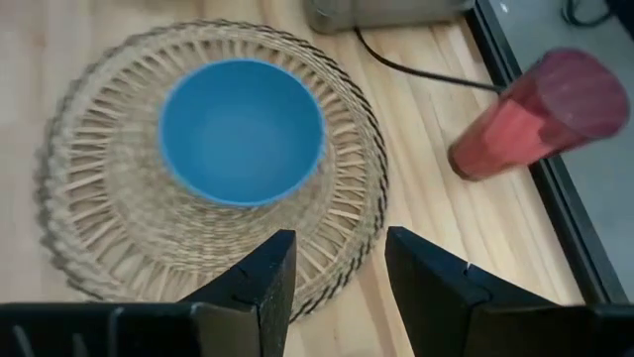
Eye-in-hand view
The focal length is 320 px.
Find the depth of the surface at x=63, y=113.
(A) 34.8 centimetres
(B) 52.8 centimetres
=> (A)
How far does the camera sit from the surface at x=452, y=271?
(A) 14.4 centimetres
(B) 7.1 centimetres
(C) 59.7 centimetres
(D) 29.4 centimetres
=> (B)
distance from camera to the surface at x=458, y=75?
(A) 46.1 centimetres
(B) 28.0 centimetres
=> (A)
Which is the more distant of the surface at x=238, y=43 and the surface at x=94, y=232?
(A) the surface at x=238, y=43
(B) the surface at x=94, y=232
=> (A)
